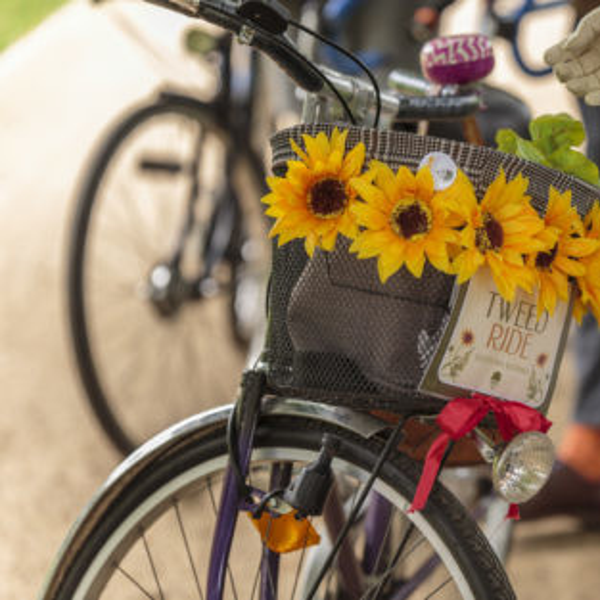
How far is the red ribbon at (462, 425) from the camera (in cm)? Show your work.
Edges: (410, 509), (550, 421)
Actual size: about 14.4 cm
Size in pixels = sqrt((550 - 410)^2 + (509 - 421)^2) = 165 px
Focal length: about 4860 px
Distance = focal length * actual size / size in pixels = 4860 * 14.4 / 165 = 424.1 cm
